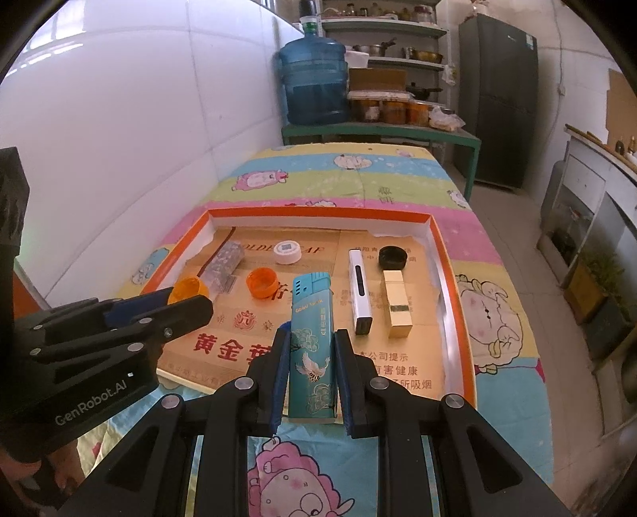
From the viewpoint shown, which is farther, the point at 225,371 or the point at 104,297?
the point at 104,297

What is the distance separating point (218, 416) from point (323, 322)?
72 millimetres

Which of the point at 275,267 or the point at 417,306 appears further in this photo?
the point at 275,267

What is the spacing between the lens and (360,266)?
0.706 ft

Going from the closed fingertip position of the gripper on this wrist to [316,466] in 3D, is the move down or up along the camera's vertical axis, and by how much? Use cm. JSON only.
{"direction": "down", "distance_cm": 9.1}

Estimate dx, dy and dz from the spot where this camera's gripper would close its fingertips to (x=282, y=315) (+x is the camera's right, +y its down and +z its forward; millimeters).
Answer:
(-29, 2, 86)

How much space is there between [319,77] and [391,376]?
1013 mm

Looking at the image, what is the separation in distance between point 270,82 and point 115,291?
0.838m

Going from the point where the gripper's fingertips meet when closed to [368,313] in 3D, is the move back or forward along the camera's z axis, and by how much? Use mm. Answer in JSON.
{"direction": "forward", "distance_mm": 51}

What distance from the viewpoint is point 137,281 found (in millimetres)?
271

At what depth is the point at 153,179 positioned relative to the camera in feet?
1.055

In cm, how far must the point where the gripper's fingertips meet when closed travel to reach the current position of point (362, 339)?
7.6

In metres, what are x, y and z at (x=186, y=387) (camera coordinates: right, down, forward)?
(-0.107, 0.096, 0.169)

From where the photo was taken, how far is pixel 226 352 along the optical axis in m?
0.193

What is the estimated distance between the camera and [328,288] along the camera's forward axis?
5.32 inches

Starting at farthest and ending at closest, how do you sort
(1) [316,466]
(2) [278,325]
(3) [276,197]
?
(3) [276,197] > (2) [278,325] > (1) [316,466]

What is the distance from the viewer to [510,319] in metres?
0.184

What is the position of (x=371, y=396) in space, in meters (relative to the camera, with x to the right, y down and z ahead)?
(0.020, 0.043, 0.075)

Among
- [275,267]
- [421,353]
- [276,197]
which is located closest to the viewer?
[421,353]

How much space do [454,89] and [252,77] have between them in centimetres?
172.8

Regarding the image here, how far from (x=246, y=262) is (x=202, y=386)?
15.6 cm

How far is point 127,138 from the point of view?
247mm

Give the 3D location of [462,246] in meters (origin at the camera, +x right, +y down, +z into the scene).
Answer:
(0.189, -0.033, 0.270)

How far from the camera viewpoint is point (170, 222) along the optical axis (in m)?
0.376

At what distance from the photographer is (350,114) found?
85.4 cm

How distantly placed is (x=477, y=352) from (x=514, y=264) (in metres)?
1.176

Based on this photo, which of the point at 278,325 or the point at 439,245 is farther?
the point at 439,245
